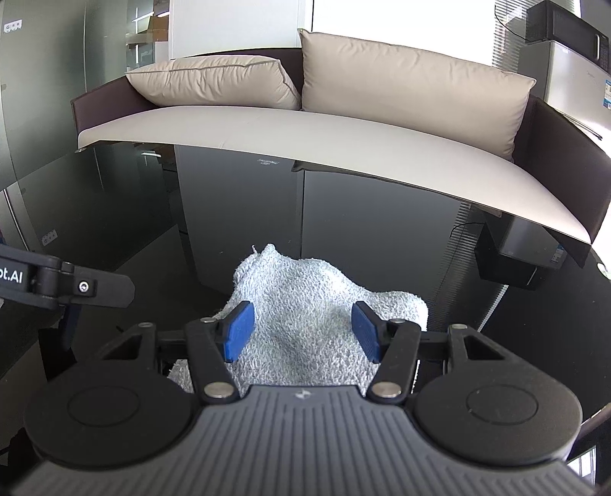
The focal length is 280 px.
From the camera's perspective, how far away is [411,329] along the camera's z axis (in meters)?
0.088

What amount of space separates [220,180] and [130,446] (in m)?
0.381

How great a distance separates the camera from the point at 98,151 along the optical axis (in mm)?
553

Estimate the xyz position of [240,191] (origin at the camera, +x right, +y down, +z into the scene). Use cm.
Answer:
(-8.2, -6.6, 35.2)

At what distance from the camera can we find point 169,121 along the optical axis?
2.832ft

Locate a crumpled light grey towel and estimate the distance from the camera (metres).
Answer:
[309,309], 0.167 metres

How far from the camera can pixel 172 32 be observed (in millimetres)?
1375

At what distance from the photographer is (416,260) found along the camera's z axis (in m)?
0.249

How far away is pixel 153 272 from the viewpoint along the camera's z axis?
22.1 cm

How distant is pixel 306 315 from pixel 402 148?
644 millimetres

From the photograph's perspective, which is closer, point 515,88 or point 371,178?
point 371,178

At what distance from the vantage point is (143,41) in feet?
7.674

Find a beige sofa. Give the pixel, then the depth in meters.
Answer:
[343,126], 0.830 meters

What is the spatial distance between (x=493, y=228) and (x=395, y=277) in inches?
7.56

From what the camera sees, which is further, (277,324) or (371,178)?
(371,178)

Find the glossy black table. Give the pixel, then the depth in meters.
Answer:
(515,343), 0.165 meters

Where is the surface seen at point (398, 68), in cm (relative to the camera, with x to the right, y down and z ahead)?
(34.7, -65.0, 86.9)

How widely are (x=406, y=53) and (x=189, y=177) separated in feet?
3.125

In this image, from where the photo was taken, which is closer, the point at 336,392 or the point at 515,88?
the point at 336,392

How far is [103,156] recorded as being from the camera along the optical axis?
51.6 centimetres
